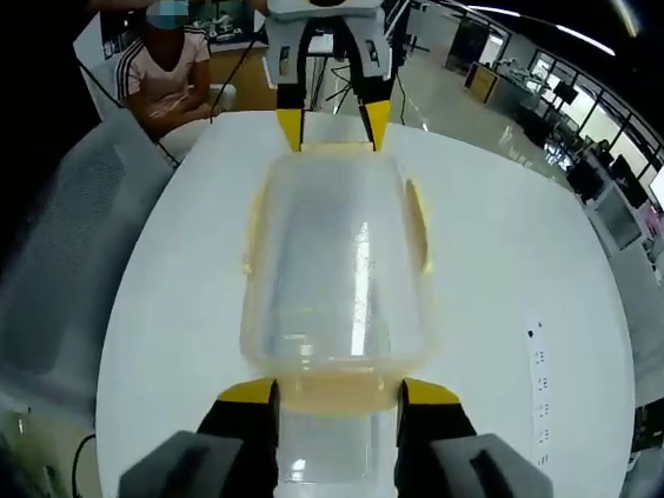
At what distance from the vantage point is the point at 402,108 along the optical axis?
7.665 ft

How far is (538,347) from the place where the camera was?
0.844 ft

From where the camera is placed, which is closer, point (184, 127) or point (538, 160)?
point (184, 127)

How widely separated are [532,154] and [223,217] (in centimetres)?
399.8

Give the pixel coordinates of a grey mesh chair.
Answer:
(58, 265)

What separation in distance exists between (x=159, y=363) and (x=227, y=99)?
40.72 inches

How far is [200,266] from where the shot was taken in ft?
0.90

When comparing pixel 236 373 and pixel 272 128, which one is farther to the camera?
pixel 272 128

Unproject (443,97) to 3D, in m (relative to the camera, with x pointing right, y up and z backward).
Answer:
(1.646, 2.305, -2.940)

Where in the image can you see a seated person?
(164, 72)

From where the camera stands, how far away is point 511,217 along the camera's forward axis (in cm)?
40.8

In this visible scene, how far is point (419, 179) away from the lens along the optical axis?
1.372ft

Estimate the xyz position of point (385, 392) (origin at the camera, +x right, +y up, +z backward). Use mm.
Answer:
(27, -73, -109)

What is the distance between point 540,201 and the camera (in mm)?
480

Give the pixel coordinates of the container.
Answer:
(337, 265)

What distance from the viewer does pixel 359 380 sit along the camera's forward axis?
11.3 cm

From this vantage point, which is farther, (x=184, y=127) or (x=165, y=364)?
(x=184, y=127)

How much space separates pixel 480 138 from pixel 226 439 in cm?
319.6

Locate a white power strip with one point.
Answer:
[537, 371]

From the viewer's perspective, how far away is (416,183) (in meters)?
0.41

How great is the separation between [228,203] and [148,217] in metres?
0.14
